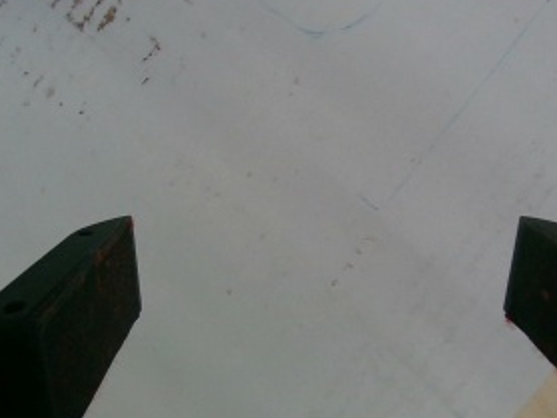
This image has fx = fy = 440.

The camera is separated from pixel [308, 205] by 0.24m.
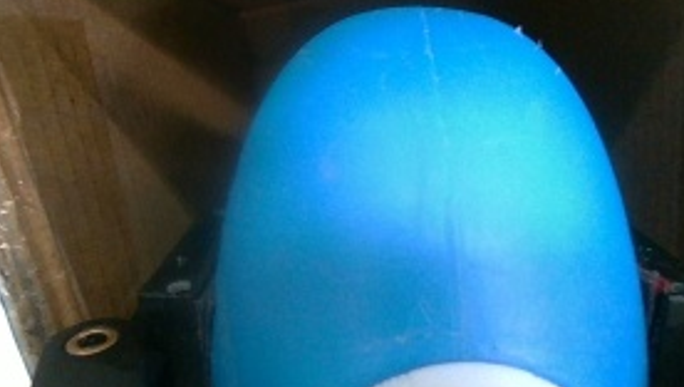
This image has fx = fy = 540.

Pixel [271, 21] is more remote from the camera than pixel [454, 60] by 0.14m.
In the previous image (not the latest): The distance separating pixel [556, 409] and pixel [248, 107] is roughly 0.23m.
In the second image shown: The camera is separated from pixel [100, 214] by 0.09m.
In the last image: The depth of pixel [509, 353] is 0.06m.
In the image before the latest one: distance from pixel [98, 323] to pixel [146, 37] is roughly 0.21m
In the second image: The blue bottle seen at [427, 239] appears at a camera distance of 0.06m.
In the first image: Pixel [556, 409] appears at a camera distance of 0.22m.
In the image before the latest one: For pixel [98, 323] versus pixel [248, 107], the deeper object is pixel [248, 107].
